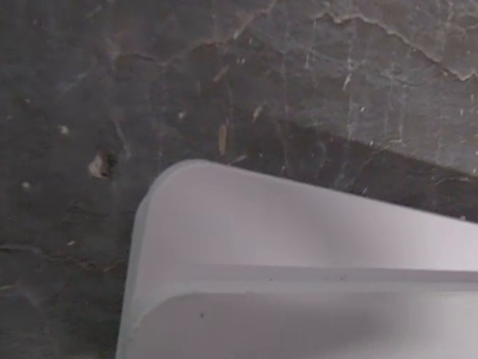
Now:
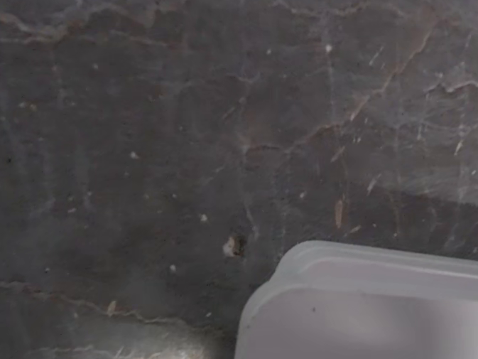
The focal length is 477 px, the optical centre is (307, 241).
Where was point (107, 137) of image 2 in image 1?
out of view
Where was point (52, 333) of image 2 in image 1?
out of view
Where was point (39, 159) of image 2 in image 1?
out of view
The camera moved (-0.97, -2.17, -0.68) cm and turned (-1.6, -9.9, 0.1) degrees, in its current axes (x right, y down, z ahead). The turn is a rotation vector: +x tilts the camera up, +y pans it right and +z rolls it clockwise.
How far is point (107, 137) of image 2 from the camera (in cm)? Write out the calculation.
Same point in image 1: out of view, so can't triangulate
Depth ~ 11.6 cm
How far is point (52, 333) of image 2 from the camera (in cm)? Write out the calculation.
Same point in image 1: out of view, so can't triangulate
Depth ~ 12.2 cm
